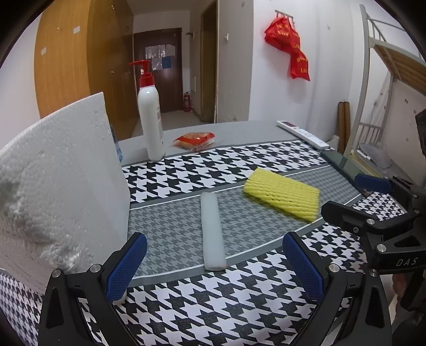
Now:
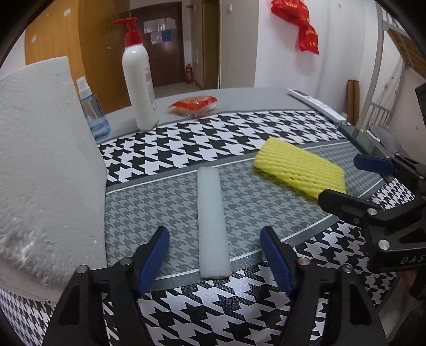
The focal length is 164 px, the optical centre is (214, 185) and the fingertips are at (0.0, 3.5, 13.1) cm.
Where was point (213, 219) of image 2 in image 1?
[212, 230]
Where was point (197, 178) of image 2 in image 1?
[200, 200]
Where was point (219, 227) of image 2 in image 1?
[217, 235]
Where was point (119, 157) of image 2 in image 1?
[134, 182]
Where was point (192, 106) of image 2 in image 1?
[194, 141]
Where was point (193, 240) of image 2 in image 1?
[198, 244]
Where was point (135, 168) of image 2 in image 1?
[149, 191]
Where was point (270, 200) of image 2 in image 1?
[256, 216]
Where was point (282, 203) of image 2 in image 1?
[265, 218]
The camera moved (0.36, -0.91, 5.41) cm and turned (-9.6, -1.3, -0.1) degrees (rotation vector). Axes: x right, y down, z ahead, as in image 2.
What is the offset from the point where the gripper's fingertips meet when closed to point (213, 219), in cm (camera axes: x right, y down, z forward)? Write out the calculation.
In image 1: (212, 230)
Lens distortion: small
Corrected for the turn = (212, 230) rotated by (9.6, 1.3, 0.1) degrees = (216, 201)
Parallax in y = 201 - 219 = -18 px
Pixels from centre = 201 - 185 = 16 px
Depth = (focal length * move down - pixels from centre * move ahead) / parallax = (164 * (-0.91) - 16 * 5.41) / (-18) = (-149.24 - 86.56) / (-18) = -235.8 / (-18) = 13.1 cm
Right of the camera = (x - centre x) * depth / focal length = (213 - 214) * 13.1 / 164 = -0.1 cm
Down from the camera = (y - centre y) * depth / focal length = (219 - 185) * 13.1 / 164 = 2.7 cm
From the fingertips = (right, down, depth) - fingertips = (-0.1, 2.7, 13.1) - (0.0, 3.5, 13.1) = (-0.1, -0.8, 0.0) cm
Would closing now pinch that exact spot? yes
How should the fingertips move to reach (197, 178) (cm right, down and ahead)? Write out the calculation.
In image 1: (200, 200)
Lens distortion: small
Corrected for the turn = (200, 200) rotated by (9.6, 1.3, 0.1) degrees = (204, 172)
Parallax in x = 204 - 197 = 7 px, too small to triangulate
Depth by eye: about 16.5 cm
Right of the camera = (x - centre x) * depth / focal length = (197 - 214) * 16.5 / 164 = -1.7 cm
Down from the camera = (y - centre y) * depth / focal length = (178 - 185) * 16.5 / 164 = -0.7 cm
From the fingertips = (right, down, depth) - fingertips = (-1.7, -0.7, 16.5) - (0.0, 3.5, 13.1) = (-1.7, -4.2, 3.4) cm
Would closing now pinch that exact spot? no
